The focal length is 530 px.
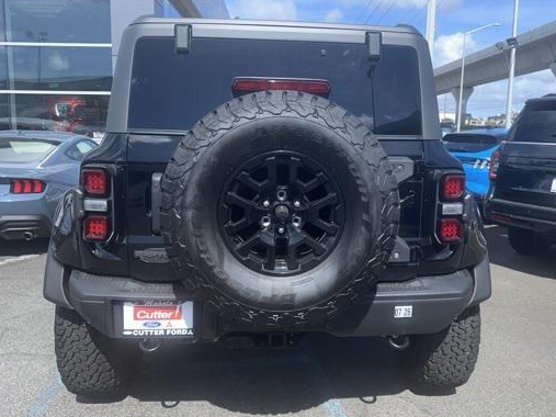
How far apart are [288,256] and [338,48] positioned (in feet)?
3.95

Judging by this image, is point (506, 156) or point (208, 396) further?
point (506, 156)

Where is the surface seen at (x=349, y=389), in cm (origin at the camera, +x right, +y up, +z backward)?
(44, -111, -324)

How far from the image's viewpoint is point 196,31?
2769 millimetres

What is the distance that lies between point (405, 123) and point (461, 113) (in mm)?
59715

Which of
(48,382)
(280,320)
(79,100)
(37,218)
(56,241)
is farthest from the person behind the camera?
(79,100)

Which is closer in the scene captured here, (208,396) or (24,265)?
(208,396)

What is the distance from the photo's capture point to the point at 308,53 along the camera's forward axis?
283 cm

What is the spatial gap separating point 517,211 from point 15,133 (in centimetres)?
639

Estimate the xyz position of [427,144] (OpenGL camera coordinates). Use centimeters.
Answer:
(79, 34, -277)

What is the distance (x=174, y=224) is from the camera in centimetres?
227

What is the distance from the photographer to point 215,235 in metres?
2.31

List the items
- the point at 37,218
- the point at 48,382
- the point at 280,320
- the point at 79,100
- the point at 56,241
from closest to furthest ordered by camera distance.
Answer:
the point at 280,320 < the point at 56,241 < the point at 48,382 < the point at 37,218 < the point at 79,100

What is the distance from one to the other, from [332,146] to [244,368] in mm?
1882

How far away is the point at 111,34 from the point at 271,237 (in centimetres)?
1441

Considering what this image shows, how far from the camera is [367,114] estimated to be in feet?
9.19

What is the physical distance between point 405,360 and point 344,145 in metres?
1.65

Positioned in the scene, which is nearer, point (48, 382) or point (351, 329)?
point (351, 329)

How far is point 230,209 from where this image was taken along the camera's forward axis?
93.6 inches

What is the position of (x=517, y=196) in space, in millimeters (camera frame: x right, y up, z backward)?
(2674, 129, -5800)

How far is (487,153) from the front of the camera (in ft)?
26.6

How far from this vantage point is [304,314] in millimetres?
2325

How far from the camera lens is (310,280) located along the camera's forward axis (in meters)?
2.33
